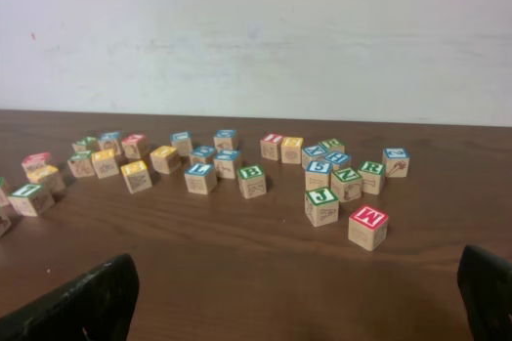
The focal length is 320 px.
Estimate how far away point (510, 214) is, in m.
0.362
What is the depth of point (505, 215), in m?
0.361
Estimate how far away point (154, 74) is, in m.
0.649
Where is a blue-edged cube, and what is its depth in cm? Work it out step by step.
Position in the image: (201, 181)
Edges: (186, 178), (216, 178)
Apparent size = 216 - 186 = 30 px
Actual size ≈ 3.9 cm
Depth = focal length * actual size / apparent size = 320 * 3.9 / 30 = 41.6 cm
